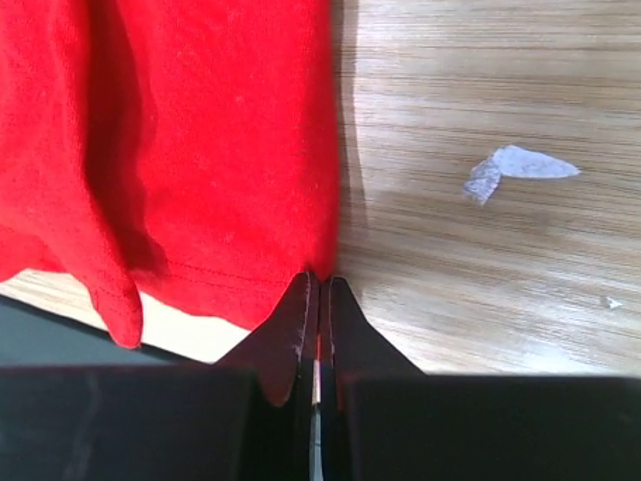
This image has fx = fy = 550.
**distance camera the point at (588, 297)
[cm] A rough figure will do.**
It's 12 cm away.

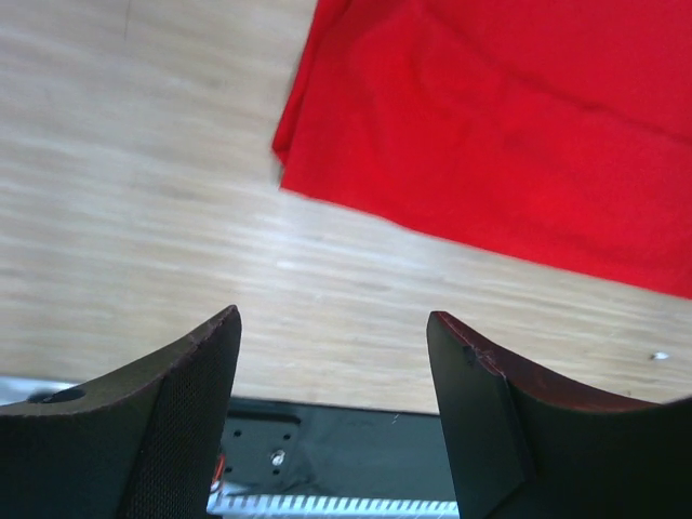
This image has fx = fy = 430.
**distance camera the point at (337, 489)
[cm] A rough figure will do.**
It's 40 cm away.

